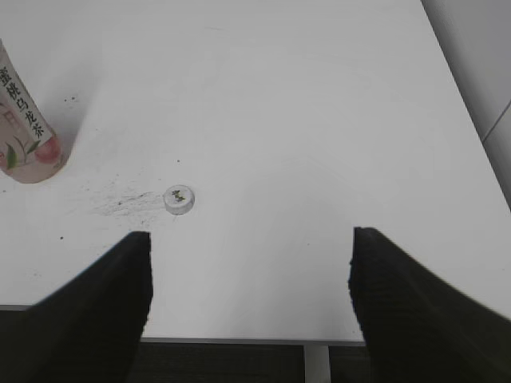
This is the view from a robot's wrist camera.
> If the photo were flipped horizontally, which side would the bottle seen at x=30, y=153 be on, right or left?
Right.
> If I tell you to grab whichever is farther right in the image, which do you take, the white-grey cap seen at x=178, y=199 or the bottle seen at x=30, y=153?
The white-grey cap.
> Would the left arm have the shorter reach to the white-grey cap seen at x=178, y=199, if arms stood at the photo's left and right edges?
Yes.
